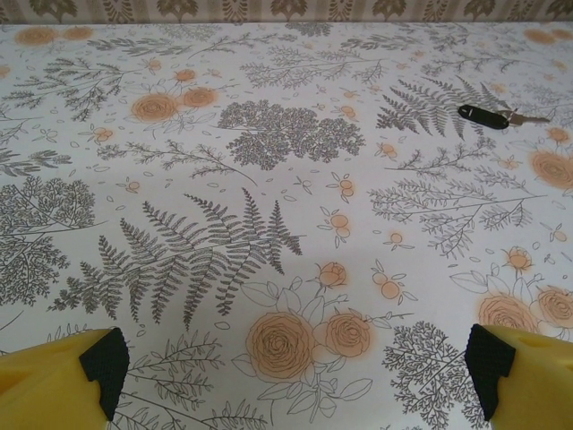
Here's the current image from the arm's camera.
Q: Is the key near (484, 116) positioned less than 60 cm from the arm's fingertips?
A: yes
